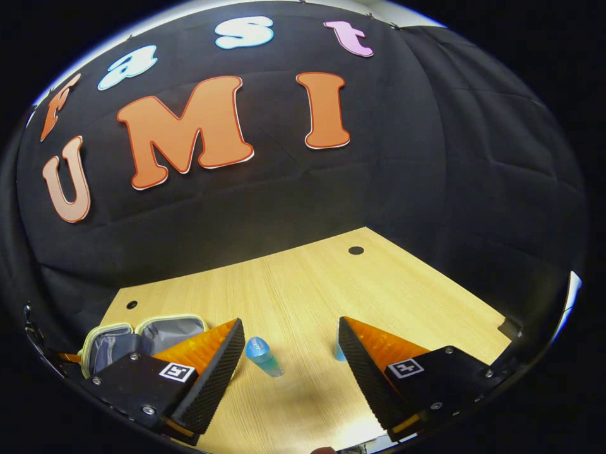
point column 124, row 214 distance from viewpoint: 44 cm
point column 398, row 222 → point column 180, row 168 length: 82 cm
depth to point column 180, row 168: 45 cm
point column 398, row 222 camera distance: 80 cm
